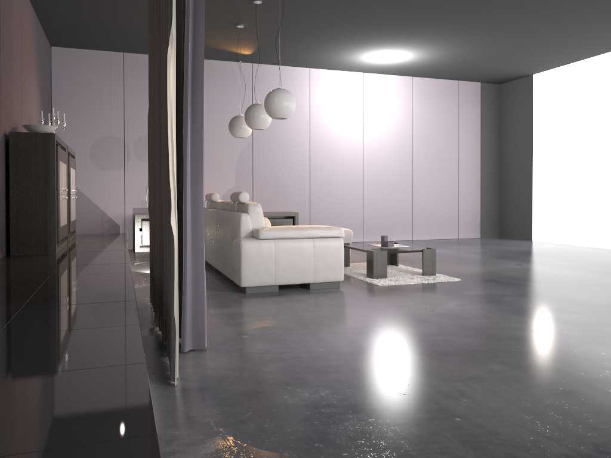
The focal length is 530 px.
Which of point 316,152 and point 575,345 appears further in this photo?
point 316,152

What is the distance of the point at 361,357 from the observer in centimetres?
265

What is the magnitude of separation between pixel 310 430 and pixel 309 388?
1.32 ft

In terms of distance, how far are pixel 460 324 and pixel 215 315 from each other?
161cm

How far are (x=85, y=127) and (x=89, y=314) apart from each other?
624cm

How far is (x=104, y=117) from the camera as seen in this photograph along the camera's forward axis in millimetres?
7933

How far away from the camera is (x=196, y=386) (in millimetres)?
2255

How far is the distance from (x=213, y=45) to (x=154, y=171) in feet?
15.2

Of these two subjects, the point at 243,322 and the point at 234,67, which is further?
the point at 234,67

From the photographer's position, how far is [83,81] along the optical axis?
7834mm

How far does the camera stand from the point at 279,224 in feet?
27.6

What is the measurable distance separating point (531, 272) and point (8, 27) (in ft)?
18.4

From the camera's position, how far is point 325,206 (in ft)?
30.0

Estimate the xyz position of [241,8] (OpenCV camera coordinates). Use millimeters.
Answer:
(-747, -2263, 6153)

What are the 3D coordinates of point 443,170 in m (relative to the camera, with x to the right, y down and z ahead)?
(2.58, -0.61, 9.91)

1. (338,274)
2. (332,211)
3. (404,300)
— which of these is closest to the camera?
(404,300)

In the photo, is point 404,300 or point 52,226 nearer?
point 404,300

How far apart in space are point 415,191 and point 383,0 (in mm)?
4488

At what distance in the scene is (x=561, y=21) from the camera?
6617 mm

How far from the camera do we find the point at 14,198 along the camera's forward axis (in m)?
4.57

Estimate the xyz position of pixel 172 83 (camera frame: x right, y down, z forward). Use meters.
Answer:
(-0.57, -0.51, 2.27)

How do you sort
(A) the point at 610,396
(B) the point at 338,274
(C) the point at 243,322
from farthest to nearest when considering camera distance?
(B) the point at 338,274 → (C) the point at 243,322 → (A) the point at 610,396

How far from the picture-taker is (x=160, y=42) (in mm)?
2872
